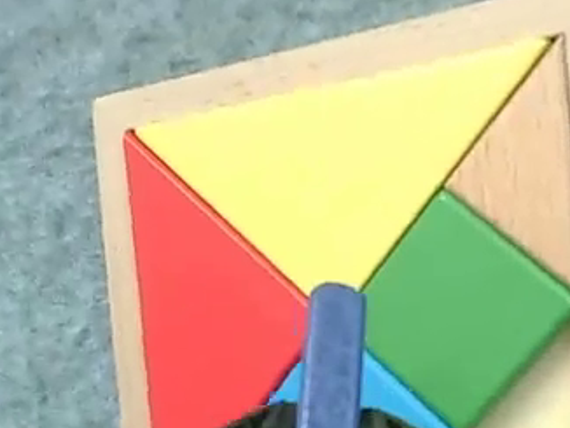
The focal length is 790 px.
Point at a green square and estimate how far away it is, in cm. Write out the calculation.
Location: (464, 310)
Opposite edges: (392, 251), (523, 370)
Span in the image = sqrt((523 - 392)^2 + (370 - 251)^2) = 177 px
True span ≈ 3.4 cm
Depth = focal length * true span / span in the image = 790 * 3.4 / 177 = 15.2 cm
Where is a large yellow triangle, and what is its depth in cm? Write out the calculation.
Location: (320, 173)
Opposite edges: (341, 83), (380, 262)
Span in the image = sqrt((380 - 341)^2 + (262 - 83)^2) = 183 px
True span ≈ 3.8 cm
Depth = focal length * true span / span in the image = 790 * 3.8 / 183 = 16.4 cm
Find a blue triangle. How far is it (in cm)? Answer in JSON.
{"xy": [382, 392], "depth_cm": 15.9}
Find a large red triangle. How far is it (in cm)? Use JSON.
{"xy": [222, 318], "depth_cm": 17.4}
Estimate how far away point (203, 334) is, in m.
0.177
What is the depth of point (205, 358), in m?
0.177
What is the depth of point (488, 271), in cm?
14.9
